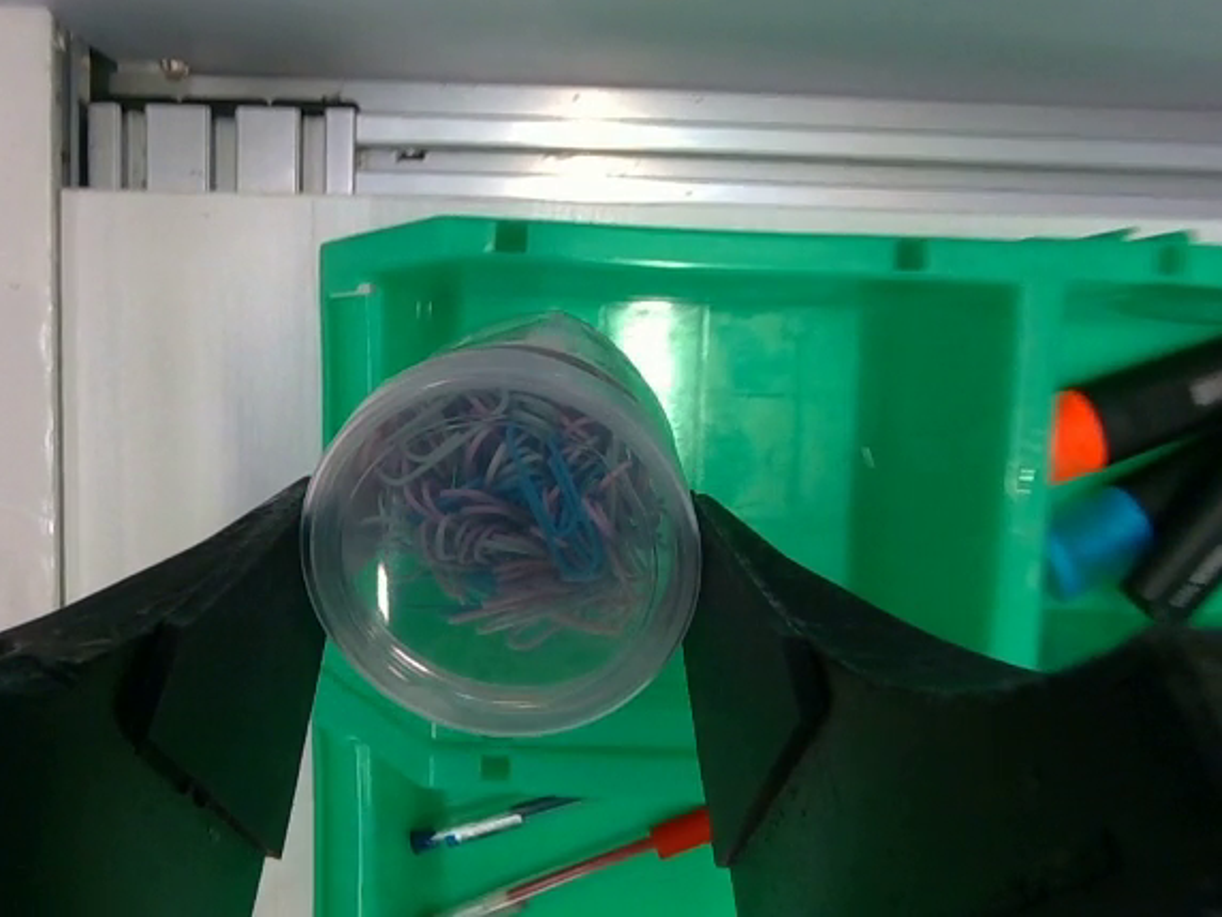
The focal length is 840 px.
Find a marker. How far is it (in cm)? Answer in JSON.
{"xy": [1129, 413], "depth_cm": 25.7}
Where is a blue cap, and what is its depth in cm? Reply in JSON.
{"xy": [1101, 533], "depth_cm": 25.8}
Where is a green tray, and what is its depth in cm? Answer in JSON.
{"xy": [853, 387], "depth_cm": 26.5}
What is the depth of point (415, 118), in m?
0.285
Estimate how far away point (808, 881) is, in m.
0.077
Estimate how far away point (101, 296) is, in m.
0.261
